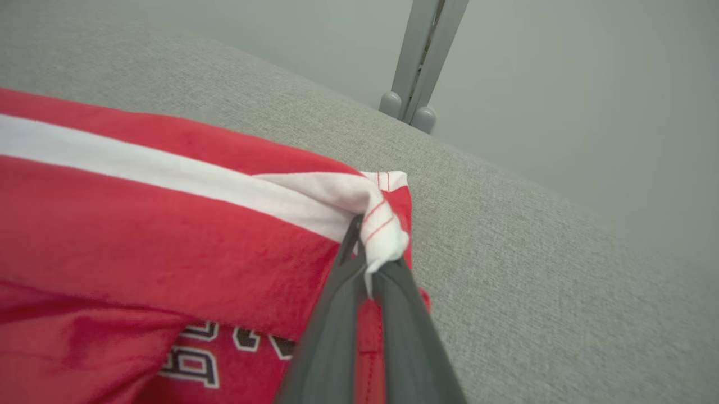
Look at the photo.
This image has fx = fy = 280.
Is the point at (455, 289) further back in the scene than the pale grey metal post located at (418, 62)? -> no
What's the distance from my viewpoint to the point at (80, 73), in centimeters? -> Roughly 19.4 centimeters from the viewpoint.
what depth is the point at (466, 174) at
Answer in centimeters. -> 21.2 centimeters from the camera.
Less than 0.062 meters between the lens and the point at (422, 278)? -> no
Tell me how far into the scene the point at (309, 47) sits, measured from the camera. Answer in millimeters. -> About 528 millimeters.
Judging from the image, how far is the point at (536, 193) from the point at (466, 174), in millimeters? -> approx 58 millimeters
